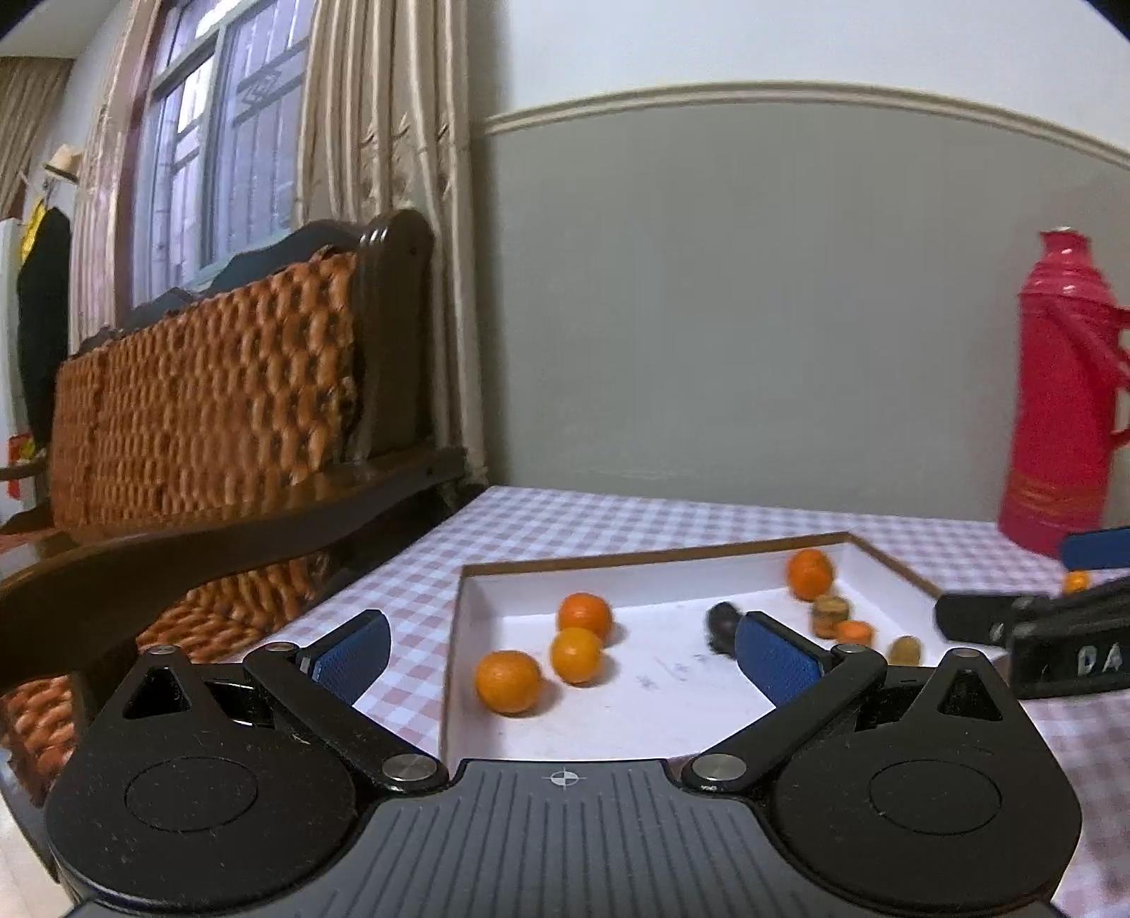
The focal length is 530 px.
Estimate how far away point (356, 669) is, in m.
0.11
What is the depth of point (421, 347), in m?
0.69
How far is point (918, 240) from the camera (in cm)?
49.2
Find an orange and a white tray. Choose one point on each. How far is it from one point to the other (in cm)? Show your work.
Orange: pixel (508, 677), depth ≈ 27.4 cm
White tray: pixel (664, 696), depth ≈ 29.5 cm
Difference across the image ≈ 9.3 cm
Depth difference = 29.5 − 27.4 = 2.1 cm
Distance = √(difference across the image² + depth difference²) = √(9.3² + 2.1²) = 9.5 cm
